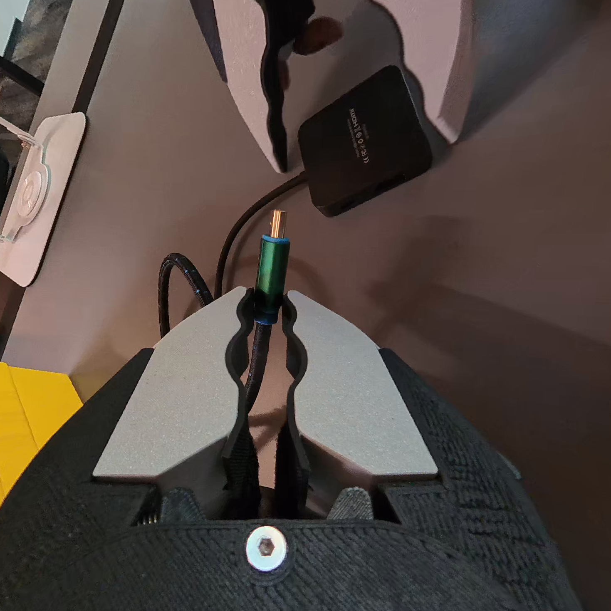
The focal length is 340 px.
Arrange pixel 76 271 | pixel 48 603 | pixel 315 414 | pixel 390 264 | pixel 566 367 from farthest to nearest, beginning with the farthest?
pixel 76 271 > pixel 390 264 > pixel 566 367 > pixel 315 414 > pixel 48 603

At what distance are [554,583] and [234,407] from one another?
0.060 meters

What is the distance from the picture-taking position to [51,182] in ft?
1.297

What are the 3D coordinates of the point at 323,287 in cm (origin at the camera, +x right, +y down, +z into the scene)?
(0.8, -0.9, 18.8)

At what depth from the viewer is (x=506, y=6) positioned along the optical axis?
0.175m

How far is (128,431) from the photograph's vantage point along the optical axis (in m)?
0.067

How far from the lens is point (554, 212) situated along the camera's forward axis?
147mm

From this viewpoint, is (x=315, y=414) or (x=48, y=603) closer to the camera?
(x=48, y=603)

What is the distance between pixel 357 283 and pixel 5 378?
0.279 meters

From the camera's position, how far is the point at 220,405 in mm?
75

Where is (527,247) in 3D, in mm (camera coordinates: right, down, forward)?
(88, -23, 148)

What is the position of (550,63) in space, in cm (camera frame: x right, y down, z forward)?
(10.2, -10.2, 16.0)

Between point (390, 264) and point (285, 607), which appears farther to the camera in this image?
point (390, 264)

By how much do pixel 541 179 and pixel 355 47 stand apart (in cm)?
13.8

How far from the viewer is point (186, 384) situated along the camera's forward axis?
79 mm

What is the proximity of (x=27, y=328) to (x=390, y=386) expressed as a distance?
44.5cm

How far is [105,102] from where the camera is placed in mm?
372

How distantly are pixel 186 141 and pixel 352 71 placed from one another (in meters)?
0.146

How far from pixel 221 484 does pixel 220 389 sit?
2.1 centimetres

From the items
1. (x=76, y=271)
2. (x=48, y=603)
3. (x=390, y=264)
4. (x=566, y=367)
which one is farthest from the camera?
(x=76, y=271)

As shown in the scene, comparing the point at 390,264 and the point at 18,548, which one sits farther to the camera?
the point at 390,264

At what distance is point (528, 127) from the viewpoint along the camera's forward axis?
15.8 centimetres

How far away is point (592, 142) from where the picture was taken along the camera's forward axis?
0.146 meters
